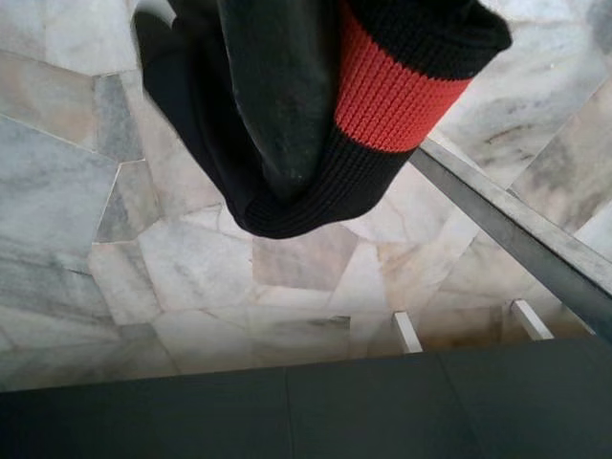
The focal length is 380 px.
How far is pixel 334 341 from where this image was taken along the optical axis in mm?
1168

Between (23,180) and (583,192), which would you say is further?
(583,192)

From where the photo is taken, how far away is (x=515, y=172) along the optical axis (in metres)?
0.91

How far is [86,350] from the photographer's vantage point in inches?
41.58

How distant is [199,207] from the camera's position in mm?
851

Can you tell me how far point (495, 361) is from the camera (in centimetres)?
89.9

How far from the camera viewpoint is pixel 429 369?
0.88m

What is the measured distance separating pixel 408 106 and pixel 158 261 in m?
0.94

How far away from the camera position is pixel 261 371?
2.823 ft

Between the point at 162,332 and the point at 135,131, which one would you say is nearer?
the point at 135,131

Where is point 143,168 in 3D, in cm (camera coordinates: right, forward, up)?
(-33.0, 78.2, 12.7)

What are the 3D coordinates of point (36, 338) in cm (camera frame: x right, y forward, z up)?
(-71.4, 101.1, -28.7)

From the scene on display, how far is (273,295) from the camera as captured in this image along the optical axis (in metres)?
1.02

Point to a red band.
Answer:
[402,86]

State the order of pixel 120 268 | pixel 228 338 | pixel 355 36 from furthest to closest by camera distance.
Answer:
pixel 228 338 → pixel 120 268 → pixel 355 36

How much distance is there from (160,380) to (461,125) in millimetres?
852

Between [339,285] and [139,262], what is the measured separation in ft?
1.67

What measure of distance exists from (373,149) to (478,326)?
1317 mm
